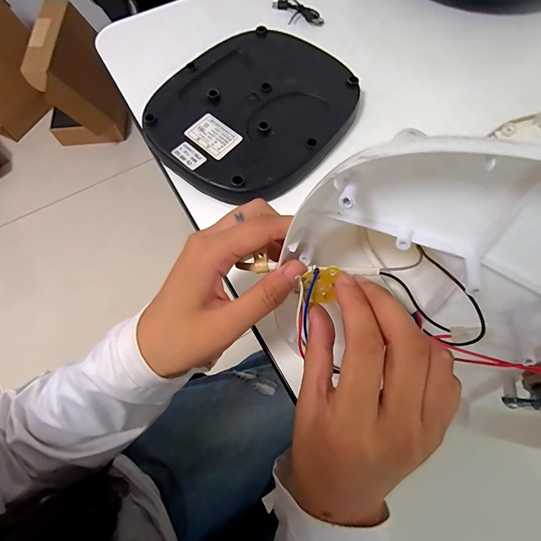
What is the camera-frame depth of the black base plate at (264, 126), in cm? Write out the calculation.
Opposite edges: (317, 47), (184, 181)
Actual size across the line of sight ≈ 20.3 cm
Size in the image = √((317 - 184)² + (181 - 47)²) = 189 px
Focal length ≈ 320 px
Depth = focal length × actual size / size in the image = 320 × 20.3 / 189 = 34.4 cm
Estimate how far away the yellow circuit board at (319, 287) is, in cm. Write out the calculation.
Opposite edges: (302, 276), (339, 276)
Actual size across the line of sight ≈ 2.1 cm
Size in the image = 339 - 302 = 37 px
Depth = focal length × actual size / size in the image = 320 × 2.1 / 37 = 18.2 cm
